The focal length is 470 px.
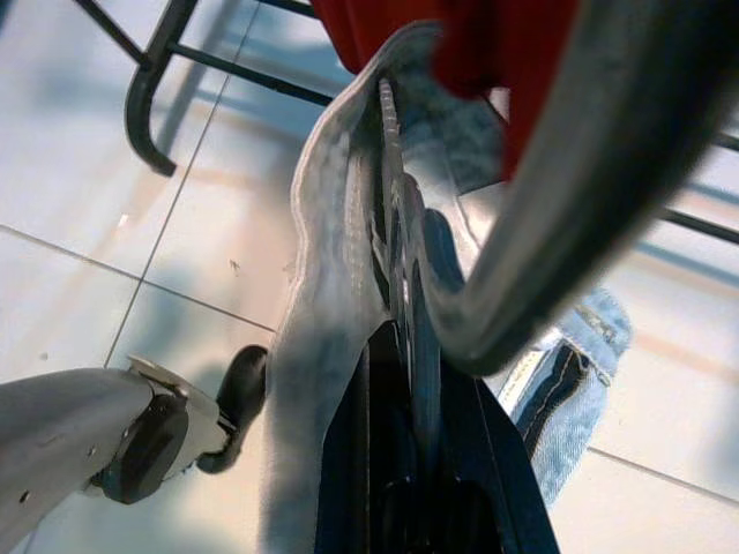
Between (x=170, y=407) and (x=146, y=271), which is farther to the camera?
(x=146, y=271)

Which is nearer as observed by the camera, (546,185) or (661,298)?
(546,185)

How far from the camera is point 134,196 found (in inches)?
28.40

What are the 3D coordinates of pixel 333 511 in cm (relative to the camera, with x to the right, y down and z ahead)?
(-0.5, 3.3, 6.1)

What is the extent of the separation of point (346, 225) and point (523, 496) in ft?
0.291

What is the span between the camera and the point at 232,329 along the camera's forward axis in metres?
0.681

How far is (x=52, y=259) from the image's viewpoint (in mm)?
718

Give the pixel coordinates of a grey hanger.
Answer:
(540,261)

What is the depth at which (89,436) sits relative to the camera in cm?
28.7

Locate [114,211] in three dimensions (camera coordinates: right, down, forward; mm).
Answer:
(-400, -90, 721)

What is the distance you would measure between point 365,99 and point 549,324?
8.6 centimetres

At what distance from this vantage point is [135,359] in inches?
15.24

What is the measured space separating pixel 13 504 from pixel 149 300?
49.4 cm

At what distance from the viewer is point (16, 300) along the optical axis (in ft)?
2.335

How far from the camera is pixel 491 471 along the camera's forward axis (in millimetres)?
65

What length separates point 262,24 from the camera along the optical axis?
73.2 centimetres

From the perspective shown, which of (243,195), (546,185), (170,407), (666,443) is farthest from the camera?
(243,195)

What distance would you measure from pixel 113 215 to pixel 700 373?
0.862 m
